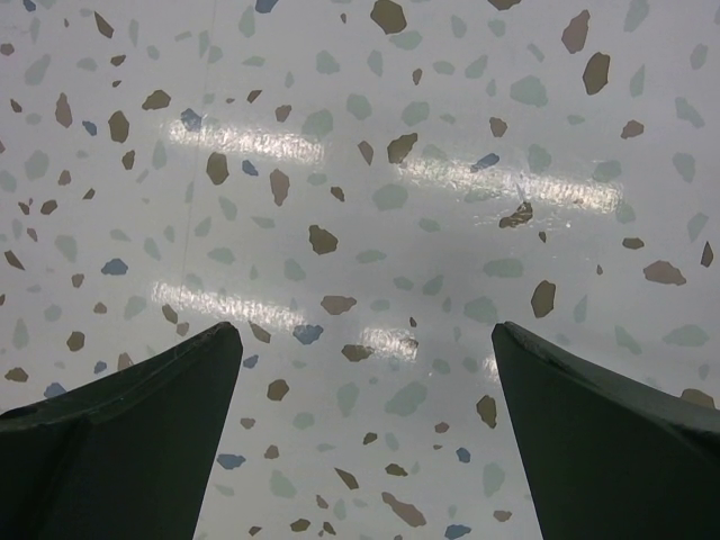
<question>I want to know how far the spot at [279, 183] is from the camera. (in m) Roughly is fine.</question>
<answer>0.26 m</answer>
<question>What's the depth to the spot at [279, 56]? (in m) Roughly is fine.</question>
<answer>0.25 m</answer>
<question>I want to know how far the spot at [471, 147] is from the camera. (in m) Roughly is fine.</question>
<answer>0.24 m</answer>
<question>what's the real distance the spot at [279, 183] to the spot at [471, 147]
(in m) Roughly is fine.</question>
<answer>0.11 m</answer>
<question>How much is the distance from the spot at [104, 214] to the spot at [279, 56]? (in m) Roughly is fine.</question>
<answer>0.15 m</answer>
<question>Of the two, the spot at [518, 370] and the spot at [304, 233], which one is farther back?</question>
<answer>the spot at [304, 233]</answer>
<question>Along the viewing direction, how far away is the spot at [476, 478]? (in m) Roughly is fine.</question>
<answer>0.26 m</answer>
